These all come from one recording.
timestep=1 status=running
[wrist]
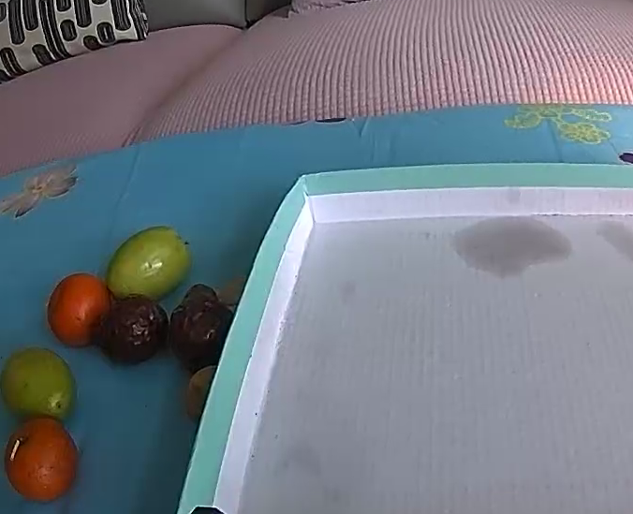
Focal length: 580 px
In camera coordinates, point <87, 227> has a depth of 399mm.
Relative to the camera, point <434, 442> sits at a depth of 202mm.
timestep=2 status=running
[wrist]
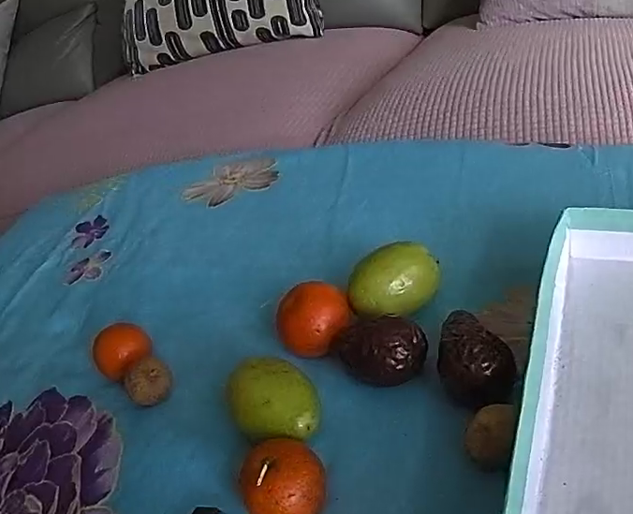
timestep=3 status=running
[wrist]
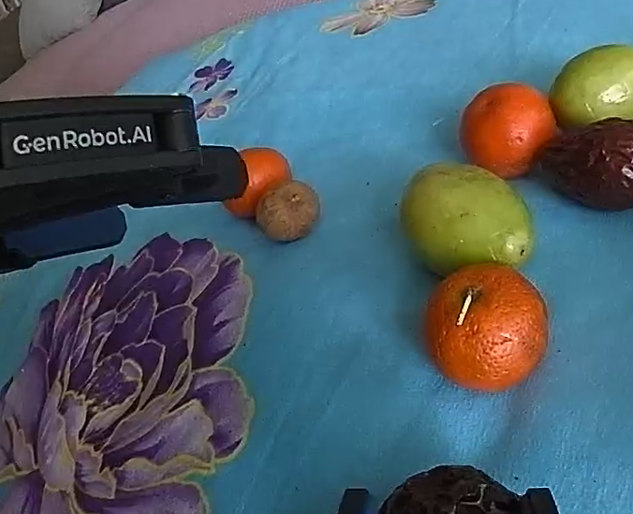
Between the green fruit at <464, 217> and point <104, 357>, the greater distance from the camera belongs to point <104, 357>.
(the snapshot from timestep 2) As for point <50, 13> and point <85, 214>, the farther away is point <50, 13>.
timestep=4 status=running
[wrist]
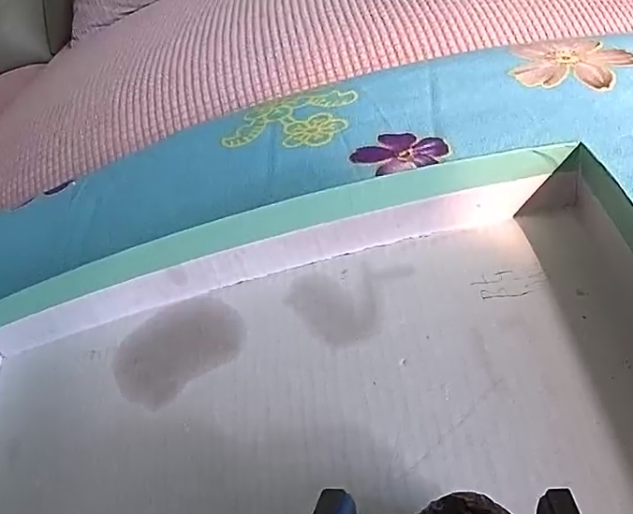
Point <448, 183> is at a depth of 221mm.
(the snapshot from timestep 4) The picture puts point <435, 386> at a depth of 179mm.
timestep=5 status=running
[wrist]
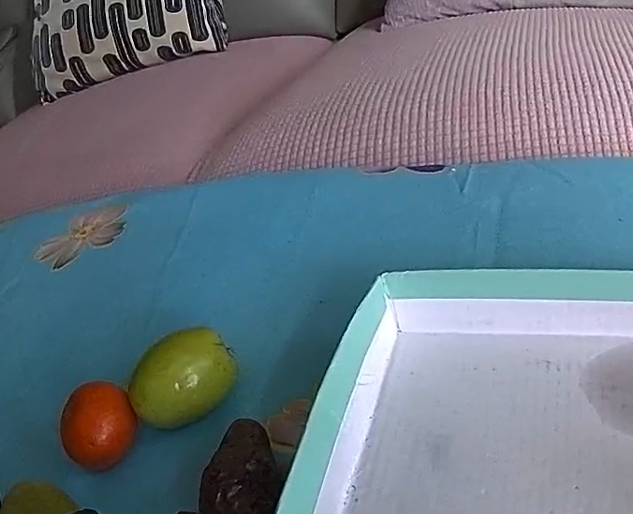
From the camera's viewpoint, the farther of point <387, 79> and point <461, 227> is point <387, 79>.
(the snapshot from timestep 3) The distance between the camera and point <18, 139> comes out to 106mm.
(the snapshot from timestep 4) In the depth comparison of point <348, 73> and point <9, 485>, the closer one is point <9, 485>.
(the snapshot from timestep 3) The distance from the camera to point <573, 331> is 153mm.
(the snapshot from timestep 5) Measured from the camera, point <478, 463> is 181mm away.
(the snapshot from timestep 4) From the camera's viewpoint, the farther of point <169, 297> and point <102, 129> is point <102, 129>.
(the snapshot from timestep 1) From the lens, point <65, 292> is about 295mm away.
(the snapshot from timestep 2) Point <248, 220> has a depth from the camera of 429mm.
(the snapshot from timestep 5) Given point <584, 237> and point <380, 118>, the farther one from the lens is point <380, 118>.
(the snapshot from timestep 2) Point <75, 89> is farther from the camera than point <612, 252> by 1012mm.
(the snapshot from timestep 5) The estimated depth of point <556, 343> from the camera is 214mm.
